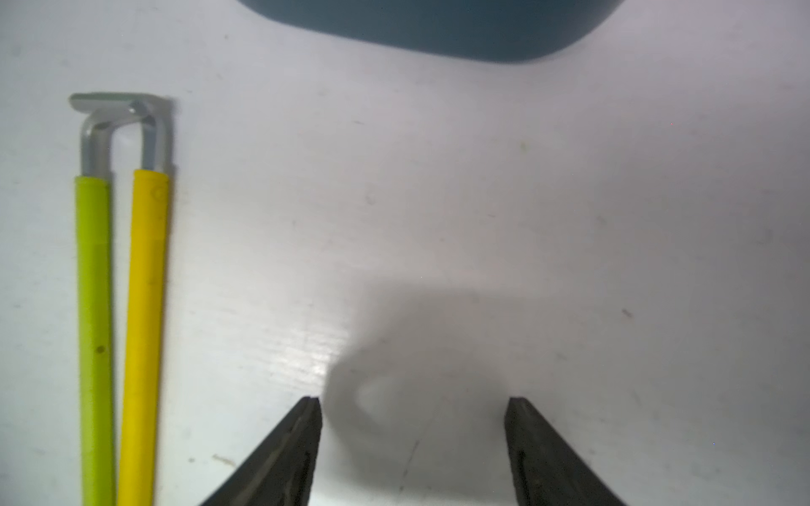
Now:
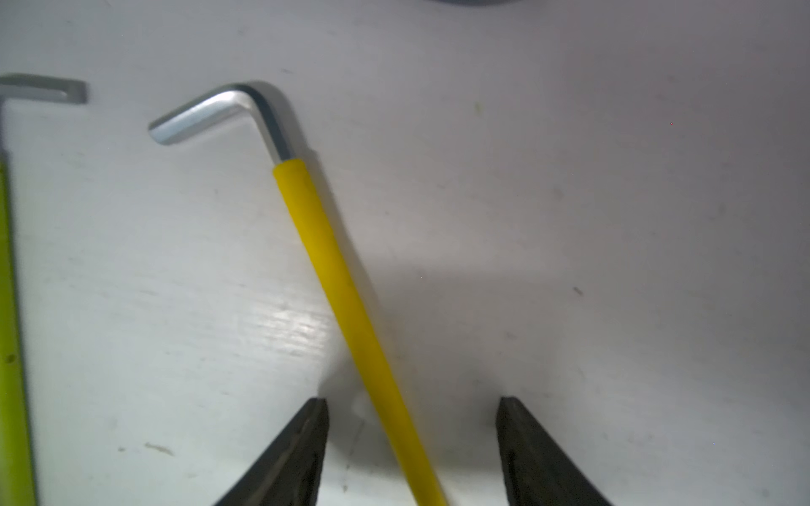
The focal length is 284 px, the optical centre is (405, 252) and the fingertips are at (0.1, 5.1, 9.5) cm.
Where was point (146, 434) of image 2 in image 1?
[214, 446]
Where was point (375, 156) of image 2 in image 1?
[430, 190]
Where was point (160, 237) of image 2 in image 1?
[244, 262]
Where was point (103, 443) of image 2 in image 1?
[176, 453]
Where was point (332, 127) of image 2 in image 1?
[394, 166]
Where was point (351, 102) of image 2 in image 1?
[411, 145]
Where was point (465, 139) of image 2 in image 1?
[511, 175]
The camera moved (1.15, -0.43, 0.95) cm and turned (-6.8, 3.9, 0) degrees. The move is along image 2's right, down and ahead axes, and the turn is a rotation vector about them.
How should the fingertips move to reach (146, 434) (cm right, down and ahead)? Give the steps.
Match in image 1: (214, 446)
Lens distortion: small
Without the rotation = (214, 446) rotated by (6.8, -3.9, 0) degrees = (200, 408)
Shift in x = 200 - 146 = 54 px
Pixels from centre = 200 - 405 = -205 px
Depth = (focal length * move right - pixels from centre * move ahead) / shift = (284 * 1.15 - (-205) * 0.95) / 54 = (326.6 - (-194.75)) / 54 = 521.35 / 54 = 9.7 cm
Right of the camera ≈ -8.8 cm
Down from the camera ≈ 5.8 cm
Offset = (right, down, depth) - fingertips = (-8.8, 5.8, 9.7) - (0.1, 5.1, 9.5) = (-8.9, 0.7, 0.2) cm
Between the fingers? no
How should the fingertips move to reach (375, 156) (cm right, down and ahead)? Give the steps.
Match in image 1: (430, 190)
Lens distortion: small
Without the rotation = (430, 190) rotated by (6.8, -3.9, 0) degrees = (411, 154)
Shift in x = 411 - 375 = 36 px
Pixels from centre = 411 - 405 = 6 px
Depth = (focal length * move right - pixels from centre * move ahead) / shift = (284 * 1.15 - 6 * 0.95) / 36 = (326.6 - 5.7) / 36 = 320.9 / 36 = 8.9 cm
Right of the camera ≈ -0.9 cm
Down from the camera ≈ -2.8 cm
Offset = (right, down, depth) - fingertips = (-0.9, -2.8, 8.9) - (0.1, 5.1, 9.5) = (-1.0, -7.9, -0.6) cm
Between the fingers? no
